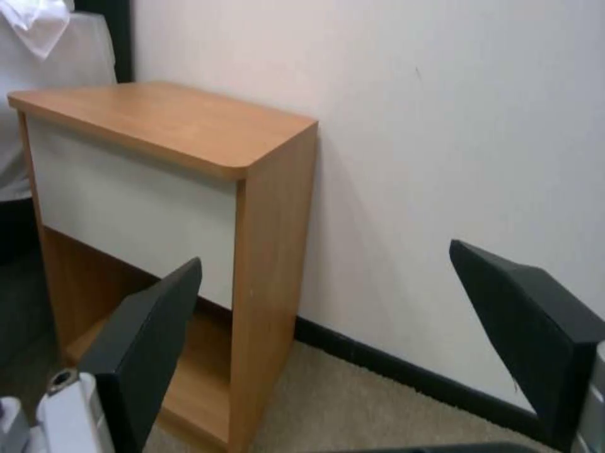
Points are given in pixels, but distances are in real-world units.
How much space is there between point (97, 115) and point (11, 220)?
0.28 m

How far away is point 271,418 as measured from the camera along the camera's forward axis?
64.6 cm

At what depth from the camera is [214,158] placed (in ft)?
1.18

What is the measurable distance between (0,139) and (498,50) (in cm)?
83.4

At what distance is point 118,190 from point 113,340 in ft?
1.36

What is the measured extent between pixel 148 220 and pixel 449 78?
538 mm

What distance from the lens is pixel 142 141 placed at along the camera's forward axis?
1.215 feet

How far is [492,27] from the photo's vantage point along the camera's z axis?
1.692 feet

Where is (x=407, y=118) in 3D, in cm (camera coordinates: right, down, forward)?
(20.3, -16.0, 59.5)

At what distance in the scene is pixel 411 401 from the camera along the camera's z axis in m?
0.72

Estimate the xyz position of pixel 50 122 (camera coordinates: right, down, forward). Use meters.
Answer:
(-0.367, -0.114, 0.438)

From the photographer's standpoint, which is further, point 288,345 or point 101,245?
point 288,345

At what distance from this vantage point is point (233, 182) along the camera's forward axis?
14.41 inches

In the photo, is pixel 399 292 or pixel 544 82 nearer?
pixel 544 82

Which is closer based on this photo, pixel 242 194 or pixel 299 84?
pixel 242 194

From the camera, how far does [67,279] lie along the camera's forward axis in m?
0.57

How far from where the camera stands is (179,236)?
0.42 meters

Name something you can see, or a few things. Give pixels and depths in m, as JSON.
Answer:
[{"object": "table", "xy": [164, 119], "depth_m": 0.459}]
